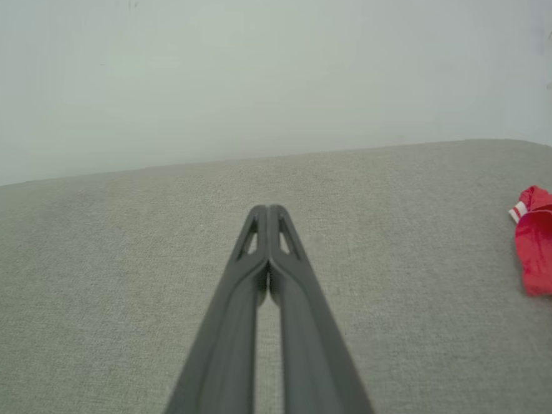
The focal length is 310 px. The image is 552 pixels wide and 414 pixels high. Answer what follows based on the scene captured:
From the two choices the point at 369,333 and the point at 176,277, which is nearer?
the point at 369,333

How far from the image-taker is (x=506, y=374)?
19.7 cm

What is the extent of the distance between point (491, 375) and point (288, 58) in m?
0.54

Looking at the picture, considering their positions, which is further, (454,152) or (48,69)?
(48,69)

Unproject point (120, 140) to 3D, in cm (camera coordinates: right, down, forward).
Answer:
(-35.7, -15.3, 68.3)

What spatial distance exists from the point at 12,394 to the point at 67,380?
45mm

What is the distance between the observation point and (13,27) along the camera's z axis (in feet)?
1.83

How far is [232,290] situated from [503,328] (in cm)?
23.4

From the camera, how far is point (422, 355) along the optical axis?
0.694 feet

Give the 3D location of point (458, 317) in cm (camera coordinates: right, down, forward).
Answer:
(13.3, 8.1, 22.8)

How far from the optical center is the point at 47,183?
0.55 m

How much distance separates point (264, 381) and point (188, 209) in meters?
0.23

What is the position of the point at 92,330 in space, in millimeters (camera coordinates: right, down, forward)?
(-156, 105, 255)

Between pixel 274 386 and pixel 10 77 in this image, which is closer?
pixel 274 386

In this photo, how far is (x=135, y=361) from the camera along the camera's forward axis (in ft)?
0.76

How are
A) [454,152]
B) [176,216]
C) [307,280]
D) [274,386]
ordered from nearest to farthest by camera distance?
1. [307,280]
2. [274,386]
3. [176,216]
4. [454,152]

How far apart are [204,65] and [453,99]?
1.560ft

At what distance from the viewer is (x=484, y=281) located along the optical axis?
9.79 inches

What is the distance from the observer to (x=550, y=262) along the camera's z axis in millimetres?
235

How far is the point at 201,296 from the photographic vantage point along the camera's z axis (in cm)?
26.7

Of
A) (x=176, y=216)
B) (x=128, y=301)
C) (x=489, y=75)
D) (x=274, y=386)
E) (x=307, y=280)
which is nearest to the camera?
(x=307, y=280)

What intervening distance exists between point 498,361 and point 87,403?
0.28 metres

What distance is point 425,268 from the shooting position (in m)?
0.26
